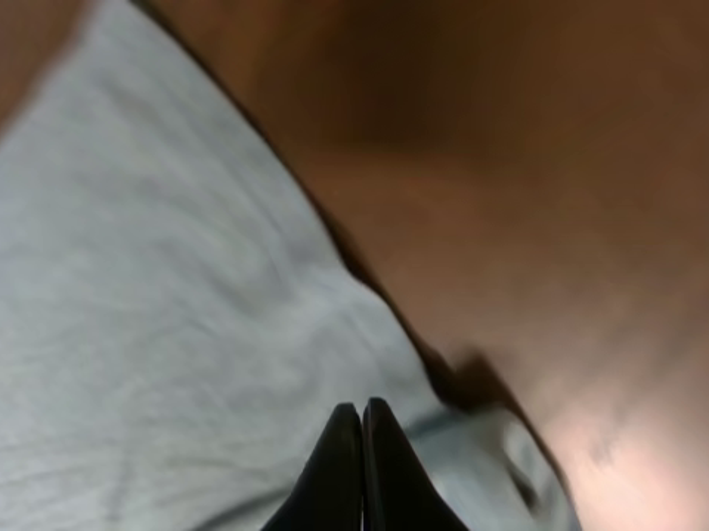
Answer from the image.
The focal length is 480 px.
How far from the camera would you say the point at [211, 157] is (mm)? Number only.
181
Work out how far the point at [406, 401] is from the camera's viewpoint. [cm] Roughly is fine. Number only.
18
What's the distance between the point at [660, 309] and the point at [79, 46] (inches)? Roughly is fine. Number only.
9
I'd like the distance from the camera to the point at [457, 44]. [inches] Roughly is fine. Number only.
6
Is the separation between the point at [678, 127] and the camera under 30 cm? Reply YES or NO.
YES
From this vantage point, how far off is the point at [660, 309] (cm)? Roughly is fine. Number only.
15
